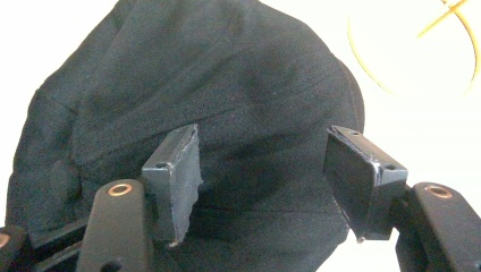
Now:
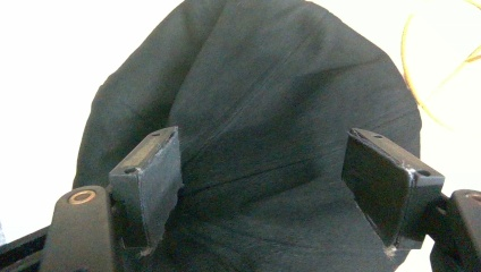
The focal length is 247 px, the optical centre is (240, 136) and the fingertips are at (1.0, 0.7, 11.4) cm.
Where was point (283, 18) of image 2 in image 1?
[203, 6]
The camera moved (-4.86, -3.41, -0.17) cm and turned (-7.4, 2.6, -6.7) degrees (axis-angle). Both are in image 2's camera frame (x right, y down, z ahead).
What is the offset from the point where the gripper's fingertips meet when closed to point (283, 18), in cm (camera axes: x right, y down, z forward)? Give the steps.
Match in image 1: (203, 6)
Lens distortion: small
With the camera's turn undone = (203, 6) rotated by (7.4, -2.6, 6.7) degrees = (207, -44)
Parallax in x = 207 − 283 = -76 px
Pixels from centre = 207 − 240 = -33 px
Depth = (focal length × move right − pixels from centre × move ahead) / parallax = (247 × (-4.86) − (-33) × (-0.17)) / (-76) = (-1200.42 − 5.61) / (-76) = -1206.03 / (-76) = 15.9 cm
Right of the camera = (x − centre x) × depth / focal length = (283 − 240) × 15.9 / 247 = 2.8 cm
Down from the camera = (y − centre y) × depth / focal length = (18 − 136) × 15.9 / 247 = -7.6 cm
From the fingertips = (right, down, depth) − fingertips = (2.8, -7.6, 15.9) − (1.0, 0.7, 11.4) = (1.8, -8.3, 4.5) cm
Between the fingers? no
